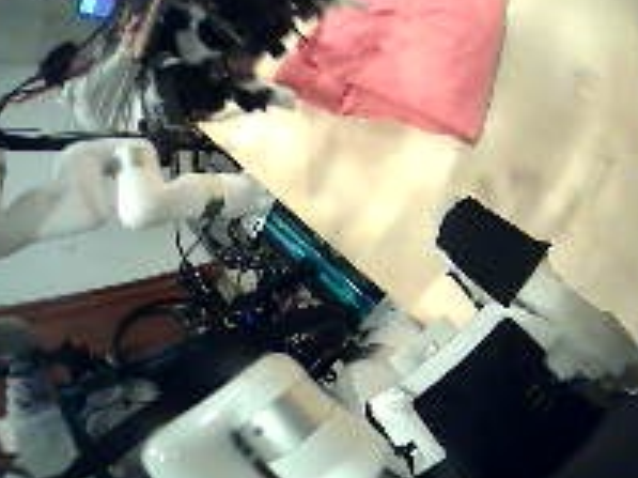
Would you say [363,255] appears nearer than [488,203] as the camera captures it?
No

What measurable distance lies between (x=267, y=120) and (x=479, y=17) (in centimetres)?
42.6

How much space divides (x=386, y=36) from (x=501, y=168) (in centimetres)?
25.0

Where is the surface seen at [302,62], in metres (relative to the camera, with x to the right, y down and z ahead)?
(-0.024, -0.275, 0.317)

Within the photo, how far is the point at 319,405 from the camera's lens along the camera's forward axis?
0.202m

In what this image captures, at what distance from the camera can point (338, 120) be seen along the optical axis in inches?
14.96

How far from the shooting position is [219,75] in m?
0.196

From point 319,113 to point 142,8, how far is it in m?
1.527

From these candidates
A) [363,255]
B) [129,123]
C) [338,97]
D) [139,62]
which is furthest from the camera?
[129,123]

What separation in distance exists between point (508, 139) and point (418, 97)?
0.133 m

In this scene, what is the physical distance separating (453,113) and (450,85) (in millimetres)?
39

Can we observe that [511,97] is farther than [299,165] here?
No

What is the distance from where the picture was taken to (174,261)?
1690 millimetres

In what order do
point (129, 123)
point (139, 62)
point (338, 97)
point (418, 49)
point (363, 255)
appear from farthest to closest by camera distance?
point (129, 123) > point (139, 62) > point (363, 255) > point (338, 97) > point (418, 49)

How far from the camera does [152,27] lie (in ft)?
2.508

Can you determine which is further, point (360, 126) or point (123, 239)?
point (123, 239)

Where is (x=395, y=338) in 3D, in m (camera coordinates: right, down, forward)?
(0.112, 0.148, 0.340)

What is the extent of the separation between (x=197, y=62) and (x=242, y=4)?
9.0cm

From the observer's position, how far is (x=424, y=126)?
29.3cm

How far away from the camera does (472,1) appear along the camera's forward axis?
185 mm

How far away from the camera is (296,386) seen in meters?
0.206

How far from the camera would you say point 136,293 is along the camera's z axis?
1360mm

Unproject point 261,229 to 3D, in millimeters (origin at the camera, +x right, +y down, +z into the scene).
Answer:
(-146, -22, 603)
